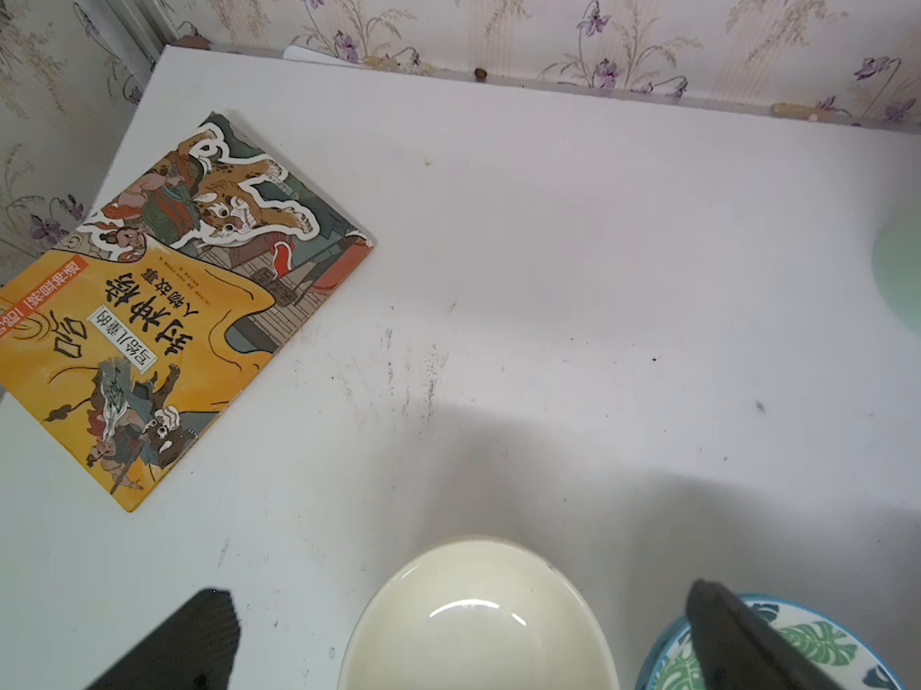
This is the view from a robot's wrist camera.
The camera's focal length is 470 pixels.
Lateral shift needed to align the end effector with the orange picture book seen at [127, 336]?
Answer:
Something like 23.0 centimetres to the left.
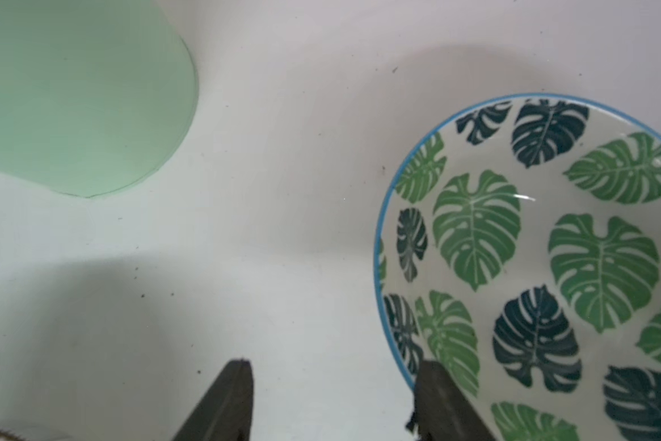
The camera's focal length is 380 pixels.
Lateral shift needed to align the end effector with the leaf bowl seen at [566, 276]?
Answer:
Something like 11.0 centimetres to the right.
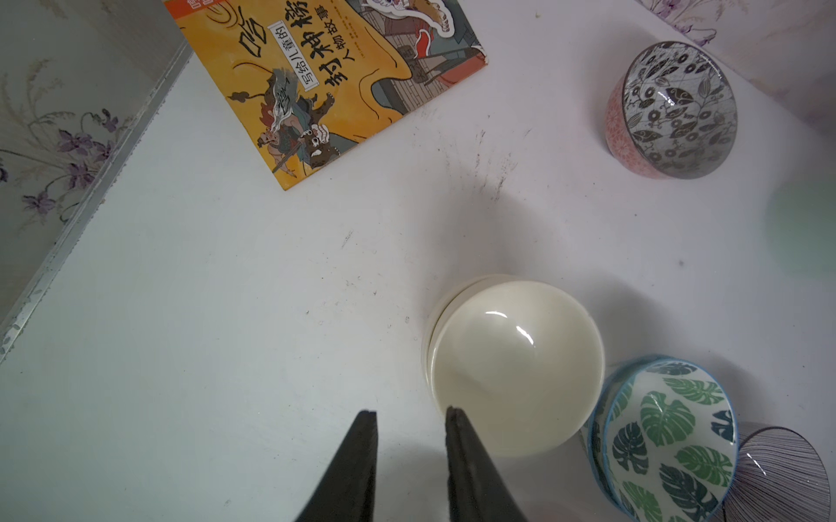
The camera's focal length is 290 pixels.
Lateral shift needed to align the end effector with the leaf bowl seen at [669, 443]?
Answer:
Something like 22.8 centimetres to the right.
